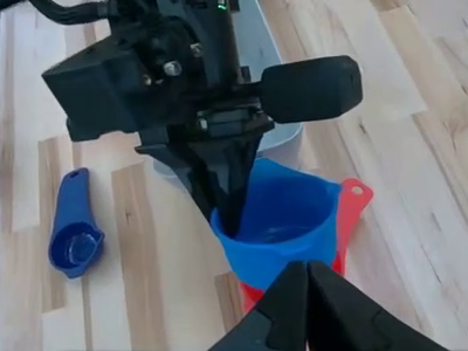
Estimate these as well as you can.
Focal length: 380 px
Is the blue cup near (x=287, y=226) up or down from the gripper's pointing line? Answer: down
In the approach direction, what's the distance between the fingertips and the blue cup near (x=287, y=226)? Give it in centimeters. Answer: 15.4 cm
